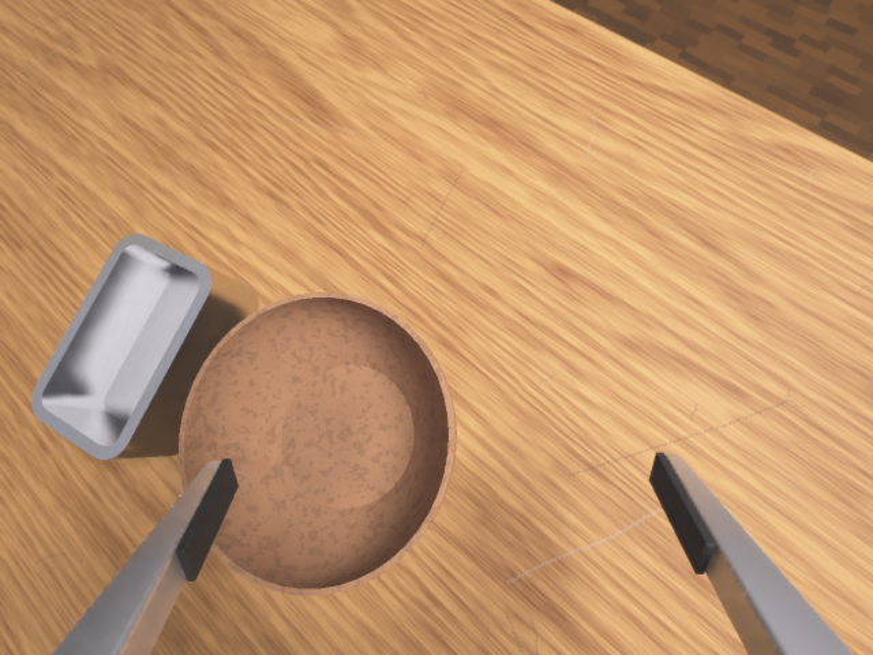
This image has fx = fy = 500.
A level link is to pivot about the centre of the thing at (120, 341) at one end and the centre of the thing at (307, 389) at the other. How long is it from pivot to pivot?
About 9.2 centimetres.

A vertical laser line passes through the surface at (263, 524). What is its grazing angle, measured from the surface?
About 36°.

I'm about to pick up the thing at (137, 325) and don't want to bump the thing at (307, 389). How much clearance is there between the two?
About 1.4 centimetres.

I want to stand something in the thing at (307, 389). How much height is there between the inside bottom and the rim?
About 3.4 centimetres.

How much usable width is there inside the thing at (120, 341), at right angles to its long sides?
About 4.3 centimetres.

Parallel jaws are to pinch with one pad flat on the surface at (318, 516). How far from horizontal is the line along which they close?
About 51°.

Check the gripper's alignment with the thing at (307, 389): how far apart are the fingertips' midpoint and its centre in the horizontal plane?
About 5.5 centimetres.

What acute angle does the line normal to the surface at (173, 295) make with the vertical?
About 0°.

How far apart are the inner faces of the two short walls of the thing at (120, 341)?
About 7.5 centimetres.

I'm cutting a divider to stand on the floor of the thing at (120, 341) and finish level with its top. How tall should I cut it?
About 3.0 centimetres.

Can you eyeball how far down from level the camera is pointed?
About 73°.

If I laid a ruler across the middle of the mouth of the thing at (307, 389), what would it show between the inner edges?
About 9.8 centimetres.

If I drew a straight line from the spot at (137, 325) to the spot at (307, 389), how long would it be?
About 8.9 centimetres.

